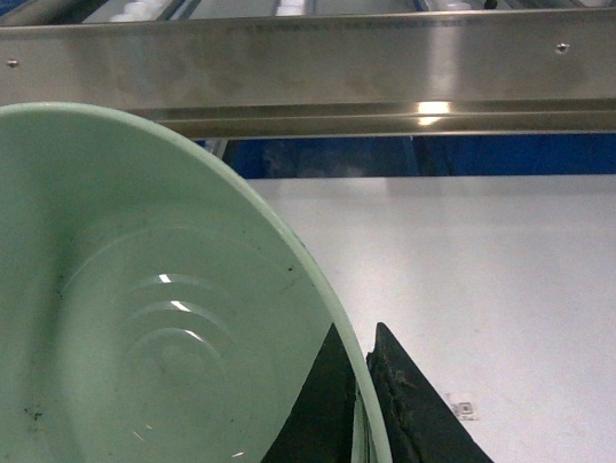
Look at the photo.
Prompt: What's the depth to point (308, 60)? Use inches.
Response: approximately 13.4 in

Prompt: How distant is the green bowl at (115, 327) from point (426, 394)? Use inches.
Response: approximately 3.2 in

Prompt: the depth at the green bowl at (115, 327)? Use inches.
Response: approximately 4.7 in

